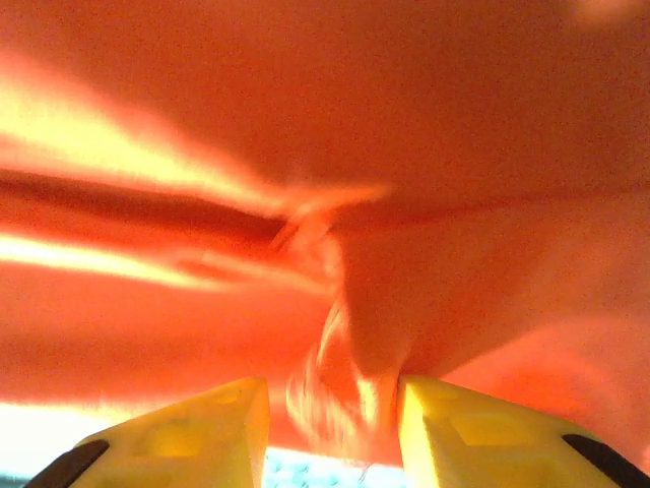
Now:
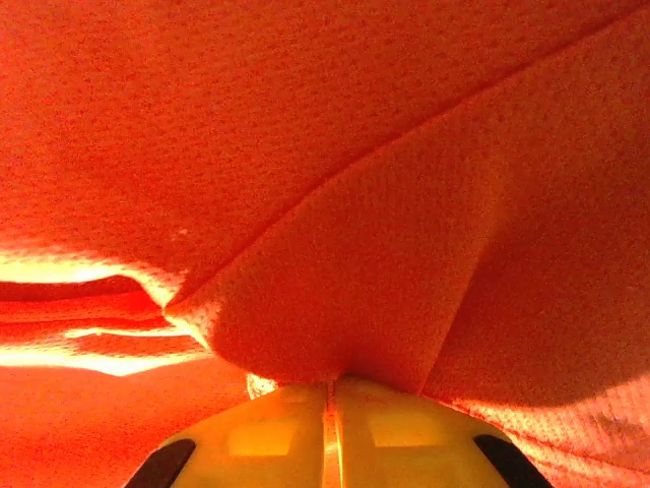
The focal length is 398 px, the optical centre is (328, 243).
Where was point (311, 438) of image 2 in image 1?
on the gripper
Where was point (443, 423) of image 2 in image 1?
on the gripper
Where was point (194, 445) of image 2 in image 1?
on the gripper
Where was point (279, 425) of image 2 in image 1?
moved
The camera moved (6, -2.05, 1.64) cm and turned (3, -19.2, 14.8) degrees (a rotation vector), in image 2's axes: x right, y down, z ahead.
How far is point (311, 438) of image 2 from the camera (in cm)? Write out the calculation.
Match in image 1: it moves with the camera, so can't triangulate
Depth ≈ 6.3 cm
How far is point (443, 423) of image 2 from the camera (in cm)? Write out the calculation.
Match in image 1: it moves with the camera, so can't triangulate
Depth ≈ 6.7 cm
